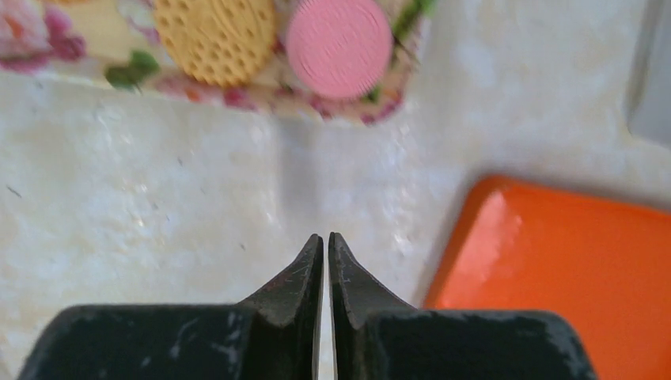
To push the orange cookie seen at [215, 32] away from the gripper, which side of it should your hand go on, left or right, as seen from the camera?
right

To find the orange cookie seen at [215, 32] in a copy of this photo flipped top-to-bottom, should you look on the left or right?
left

